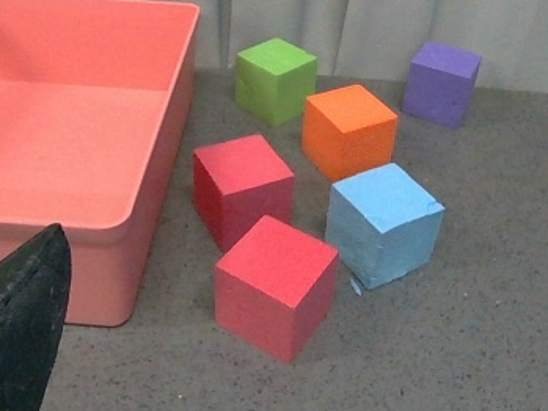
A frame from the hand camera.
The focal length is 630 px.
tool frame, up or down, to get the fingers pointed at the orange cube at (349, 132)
down
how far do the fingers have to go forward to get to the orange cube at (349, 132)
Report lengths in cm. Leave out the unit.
38.2
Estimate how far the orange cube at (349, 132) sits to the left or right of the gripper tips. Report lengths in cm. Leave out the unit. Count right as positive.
5.8
